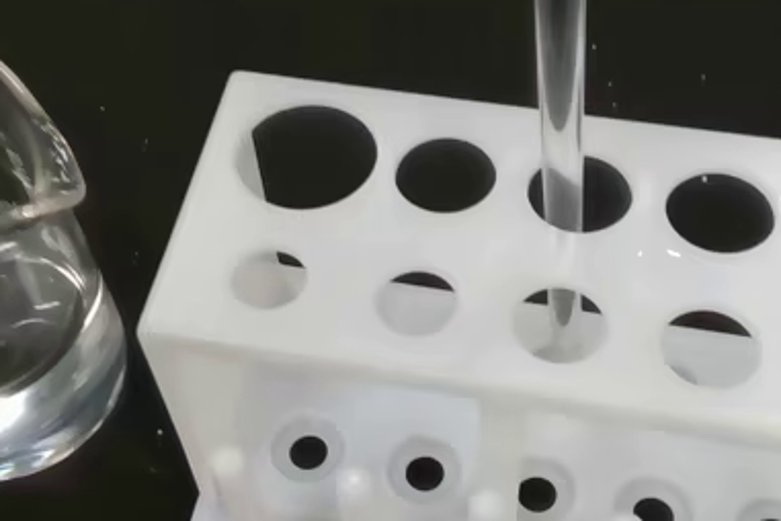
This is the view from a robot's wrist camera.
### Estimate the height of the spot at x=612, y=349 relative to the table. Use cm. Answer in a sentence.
It's 8.9 cm up.

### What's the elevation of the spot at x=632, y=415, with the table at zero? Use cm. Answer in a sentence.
It's 8.7 cm up.

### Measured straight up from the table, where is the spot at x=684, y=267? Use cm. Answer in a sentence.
Its height is 9.0 cm.

